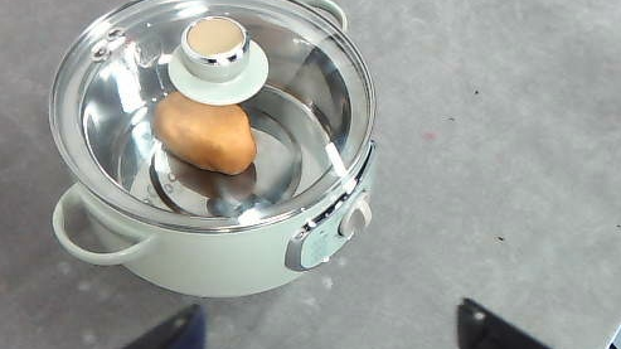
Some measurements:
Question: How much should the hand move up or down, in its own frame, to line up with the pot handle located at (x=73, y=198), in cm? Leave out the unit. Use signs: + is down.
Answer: 6.4

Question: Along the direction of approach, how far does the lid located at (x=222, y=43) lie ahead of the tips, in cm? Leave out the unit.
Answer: 28.5

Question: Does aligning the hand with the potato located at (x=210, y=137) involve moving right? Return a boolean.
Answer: false

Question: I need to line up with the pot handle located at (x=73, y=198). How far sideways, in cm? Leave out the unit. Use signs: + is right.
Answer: -18.0

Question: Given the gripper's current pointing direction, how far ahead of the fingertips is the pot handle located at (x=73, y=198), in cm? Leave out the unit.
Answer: 26.3

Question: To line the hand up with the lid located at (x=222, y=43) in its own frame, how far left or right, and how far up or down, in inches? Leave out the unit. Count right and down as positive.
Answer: -2.9, -1.5

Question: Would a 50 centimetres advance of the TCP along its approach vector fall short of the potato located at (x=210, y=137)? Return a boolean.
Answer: false

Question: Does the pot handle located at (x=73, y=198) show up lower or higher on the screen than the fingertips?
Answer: higher

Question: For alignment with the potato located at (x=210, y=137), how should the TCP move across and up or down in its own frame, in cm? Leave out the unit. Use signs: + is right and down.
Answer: -9.9, 4.2

